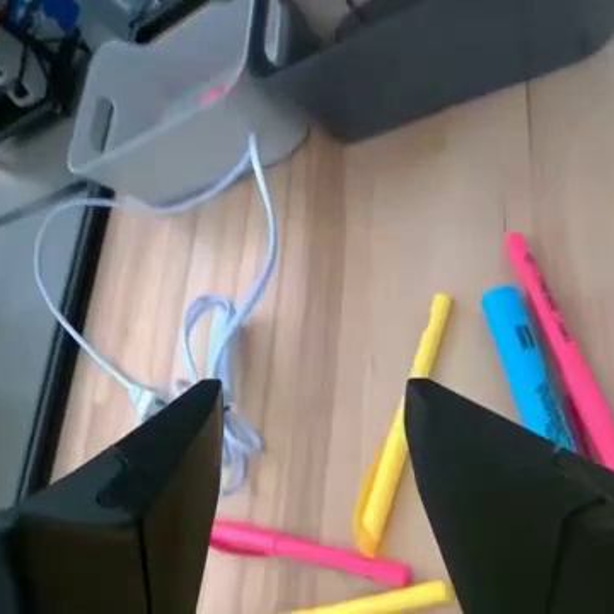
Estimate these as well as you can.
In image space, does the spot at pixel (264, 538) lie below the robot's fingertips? Yes.
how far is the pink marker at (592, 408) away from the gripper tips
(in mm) The pink marker at (592, 408) is 170 mm away.
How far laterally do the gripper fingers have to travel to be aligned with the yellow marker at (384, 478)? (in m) Estimate: 0.047 m right.
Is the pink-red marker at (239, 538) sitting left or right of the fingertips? Left.
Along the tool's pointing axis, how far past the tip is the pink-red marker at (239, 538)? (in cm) 15.6 cm.
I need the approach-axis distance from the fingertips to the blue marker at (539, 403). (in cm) Estimated 11.0 cm.
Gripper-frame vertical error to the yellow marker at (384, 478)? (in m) It's 0.115 m down.
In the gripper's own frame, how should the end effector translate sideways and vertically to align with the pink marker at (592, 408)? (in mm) Shift 123 mm right and 59 mm down.
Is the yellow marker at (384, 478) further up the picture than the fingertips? No.
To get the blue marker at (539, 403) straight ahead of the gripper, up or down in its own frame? It's down in the gripper's frame.
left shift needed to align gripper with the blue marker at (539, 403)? No.
